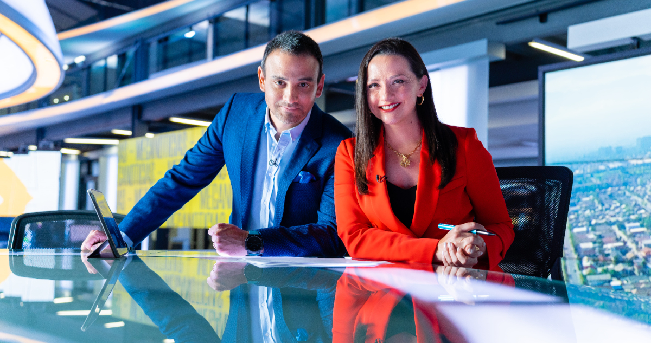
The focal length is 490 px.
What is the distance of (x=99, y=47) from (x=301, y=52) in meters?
14.1

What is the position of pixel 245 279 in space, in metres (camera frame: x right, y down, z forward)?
(-0.15, 0.20, 0.92)

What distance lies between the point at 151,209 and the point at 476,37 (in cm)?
442

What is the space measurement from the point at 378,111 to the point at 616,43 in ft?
13.4

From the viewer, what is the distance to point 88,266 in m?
1.16

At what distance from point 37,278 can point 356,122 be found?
43.5 inches

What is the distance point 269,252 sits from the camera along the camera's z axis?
1.57m

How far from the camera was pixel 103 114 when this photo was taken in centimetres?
1143

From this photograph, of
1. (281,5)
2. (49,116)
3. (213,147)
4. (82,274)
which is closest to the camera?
(82,274)

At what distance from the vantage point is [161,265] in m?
1.24

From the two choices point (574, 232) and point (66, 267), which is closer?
point (66, 267)

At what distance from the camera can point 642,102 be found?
3.88 m

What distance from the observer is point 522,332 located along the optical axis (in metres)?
0.52

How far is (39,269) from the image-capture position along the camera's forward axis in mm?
1135

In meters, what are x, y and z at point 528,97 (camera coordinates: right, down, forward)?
(3.81, -1.39, 9.12)

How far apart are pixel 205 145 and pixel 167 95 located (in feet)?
26.3

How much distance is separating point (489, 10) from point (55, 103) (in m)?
11.0

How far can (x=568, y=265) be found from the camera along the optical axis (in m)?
6.17

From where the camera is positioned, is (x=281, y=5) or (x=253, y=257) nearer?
(x=253, y=257)

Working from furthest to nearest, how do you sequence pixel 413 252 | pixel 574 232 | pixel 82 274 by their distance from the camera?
pixel 574 232
pixel 413 252
pixel 82 274

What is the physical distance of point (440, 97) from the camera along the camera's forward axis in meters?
5.56

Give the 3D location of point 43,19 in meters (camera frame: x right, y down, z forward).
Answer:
(-2.55, -1.38, 4.39)

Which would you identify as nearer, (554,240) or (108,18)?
(554,240)
